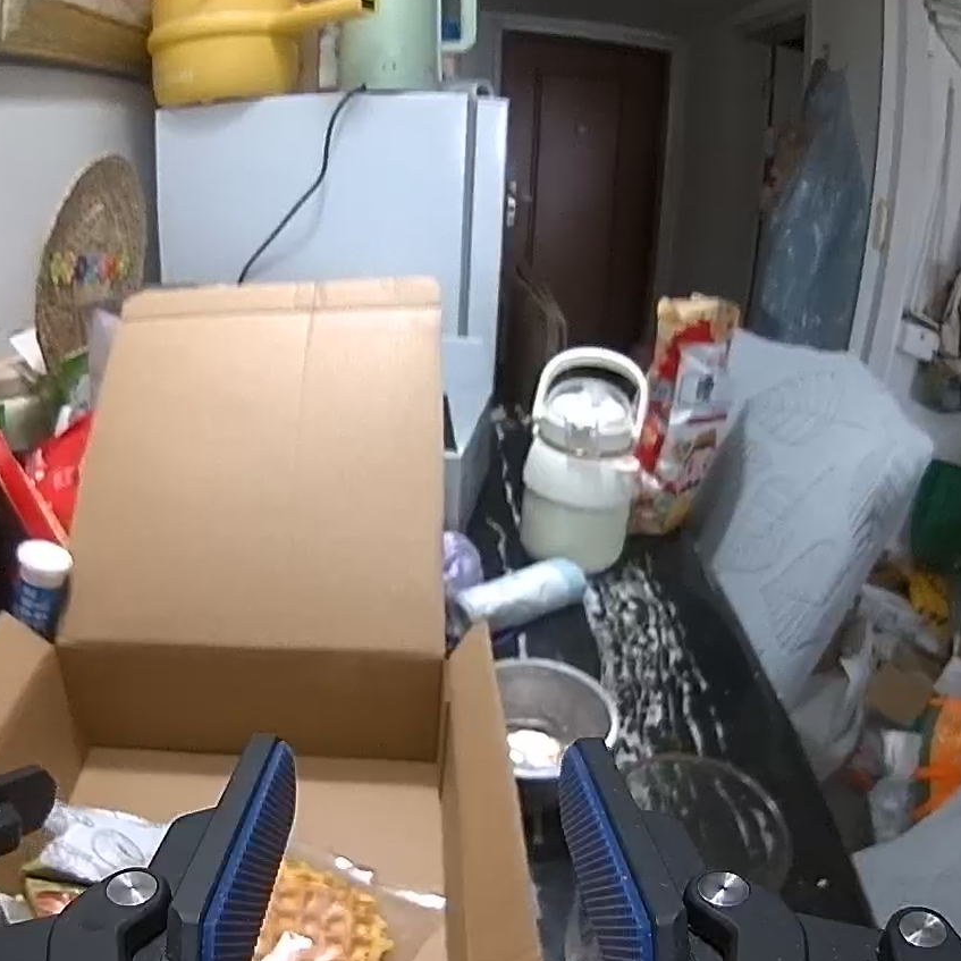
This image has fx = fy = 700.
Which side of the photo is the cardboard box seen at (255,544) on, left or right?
left
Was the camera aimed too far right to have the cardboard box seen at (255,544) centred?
yes
